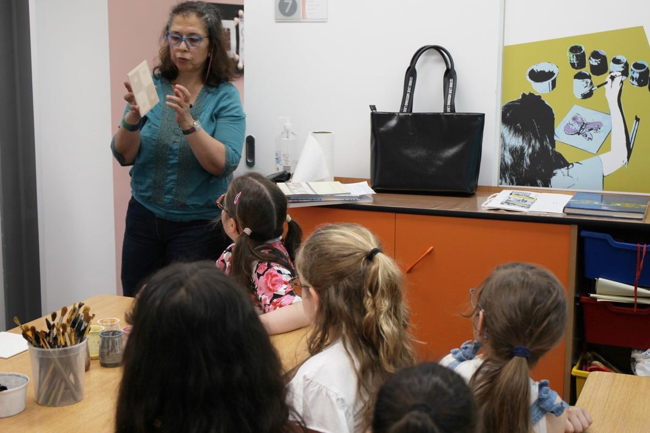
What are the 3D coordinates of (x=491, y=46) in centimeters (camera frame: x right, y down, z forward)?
(68, -70, 305)

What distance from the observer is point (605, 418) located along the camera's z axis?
5.21ft

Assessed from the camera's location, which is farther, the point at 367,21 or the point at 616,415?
the point at 367,21

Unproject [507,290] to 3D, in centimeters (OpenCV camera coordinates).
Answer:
(37, 15, 153)

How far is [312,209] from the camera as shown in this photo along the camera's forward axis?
2993 mm

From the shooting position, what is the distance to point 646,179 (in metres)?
2.95

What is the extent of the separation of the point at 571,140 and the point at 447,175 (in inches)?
21.6

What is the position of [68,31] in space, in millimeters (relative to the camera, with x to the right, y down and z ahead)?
(-1260, -908, 3699)

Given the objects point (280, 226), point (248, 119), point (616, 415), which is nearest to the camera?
point (616, 415)

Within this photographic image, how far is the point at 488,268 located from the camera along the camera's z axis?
2.73m

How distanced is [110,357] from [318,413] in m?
0.62

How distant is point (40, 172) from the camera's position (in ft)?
12.4

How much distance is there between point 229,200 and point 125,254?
0.76 meters

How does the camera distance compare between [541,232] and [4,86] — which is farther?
[4,86]

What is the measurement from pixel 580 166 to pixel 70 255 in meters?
2.54

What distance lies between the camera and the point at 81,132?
3.80 m

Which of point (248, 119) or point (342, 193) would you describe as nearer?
point (342, 193)

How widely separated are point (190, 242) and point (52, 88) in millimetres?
1417

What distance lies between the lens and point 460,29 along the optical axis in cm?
309

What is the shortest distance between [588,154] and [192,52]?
162 cm

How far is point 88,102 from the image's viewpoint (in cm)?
377

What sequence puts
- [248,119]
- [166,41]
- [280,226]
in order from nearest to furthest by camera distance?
[280,226] → [166,41] → [248,119]

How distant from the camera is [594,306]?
2.66 metres
